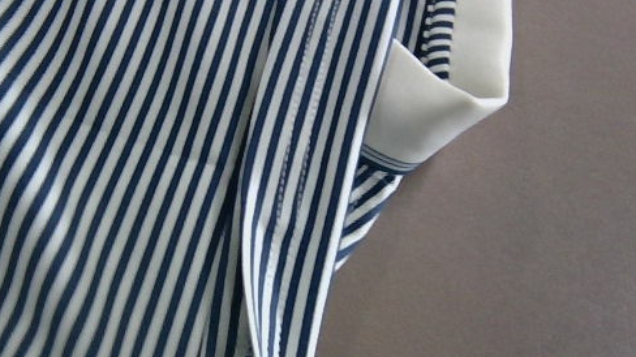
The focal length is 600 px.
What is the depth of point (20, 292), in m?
0.18
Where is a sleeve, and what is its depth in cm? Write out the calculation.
Location: (445, 80)
Edges: (384, 65), (507, 96)
Span in pixels = √((507 − 384)² + (96 − 65)²) = 127 px
Real span ≈ 4.4 cm
Distance from the camera = focal length × real span / span in pixels = 600 × 4.4 / 127 = 20.8 cm
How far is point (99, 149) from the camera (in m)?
0.20
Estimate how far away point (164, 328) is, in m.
0.18
